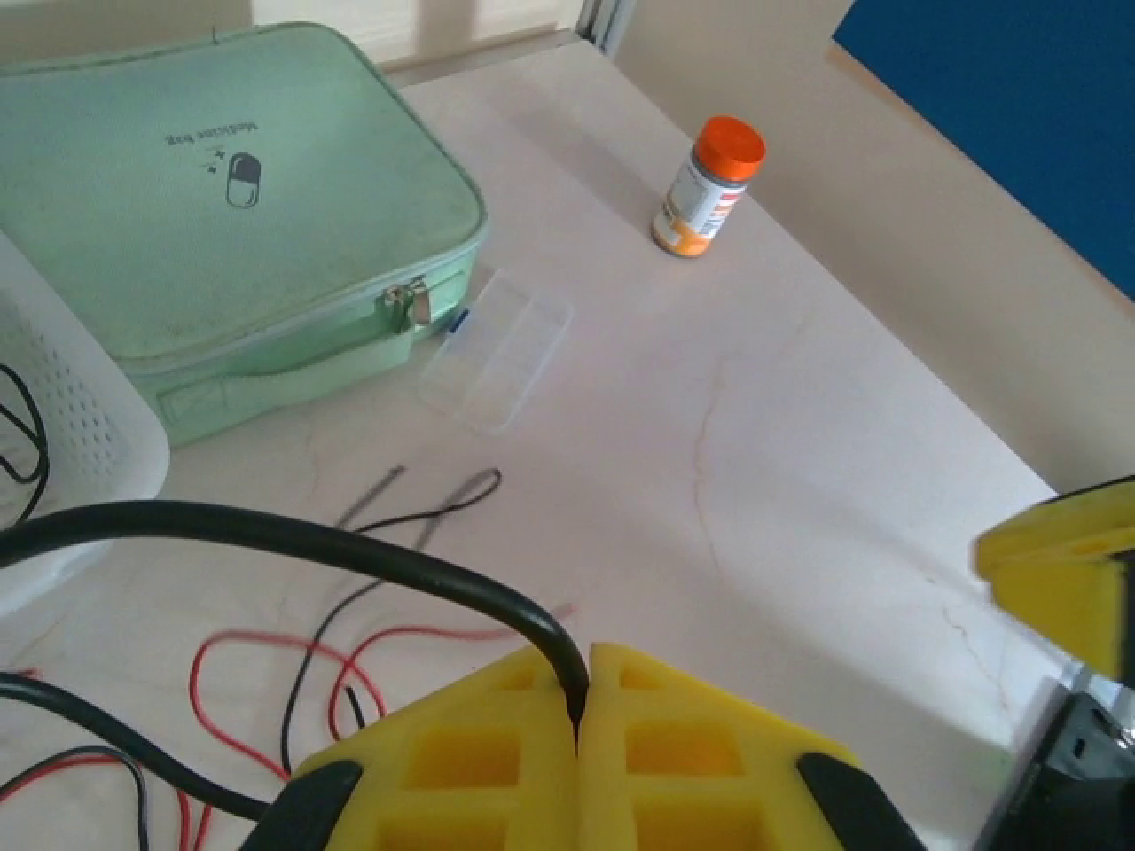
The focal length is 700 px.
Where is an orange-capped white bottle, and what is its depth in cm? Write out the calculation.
Position in the image: (727, 155)
Edge pixels: (671, 252), (745, 123)
Size in the image = √((745 − 671)² + (252 − 123)²) = 149 px
Physical size ≈ 11.6 cm
Depth = focal length × physical size / size in the image = 700 × 11.6 / 149 = 54.5 cm
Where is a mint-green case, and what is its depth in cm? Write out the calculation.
Position in the image: (238, 204)
Edge pixels: (117, 55), (371, 372)
Size in the image = √((371 − 117)² + (372 − 55)²) = 406 px
Physical size ≈ 24.2 cm
Depth = focal length × physical size / size in the image = 700 × 24.2 / 406 = 41.7 cm
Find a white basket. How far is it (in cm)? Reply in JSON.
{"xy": [109, 447], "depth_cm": 31.1}
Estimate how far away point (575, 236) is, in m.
0.58
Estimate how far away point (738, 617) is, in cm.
45.3
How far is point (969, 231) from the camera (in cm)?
60.9
